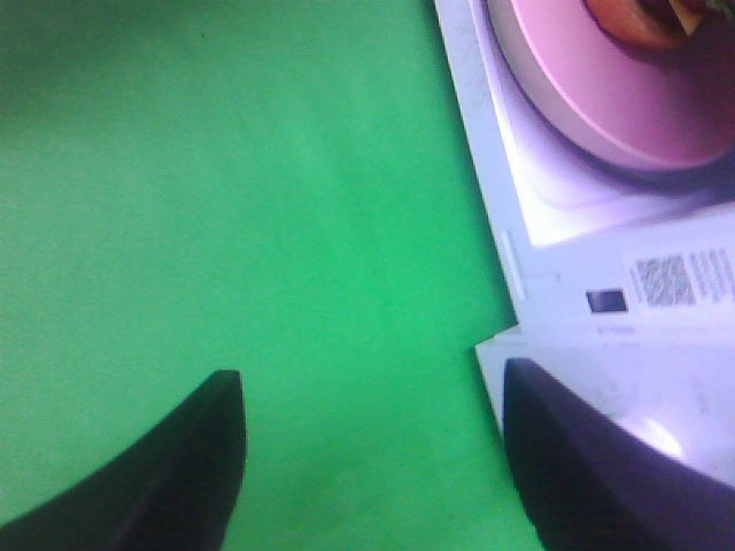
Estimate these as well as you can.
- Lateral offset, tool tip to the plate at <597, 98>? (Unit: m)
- 0.131 metres right or so.
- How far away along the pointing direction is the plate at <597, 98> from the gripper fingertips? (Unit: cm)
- Something like 22.4 centimetres.
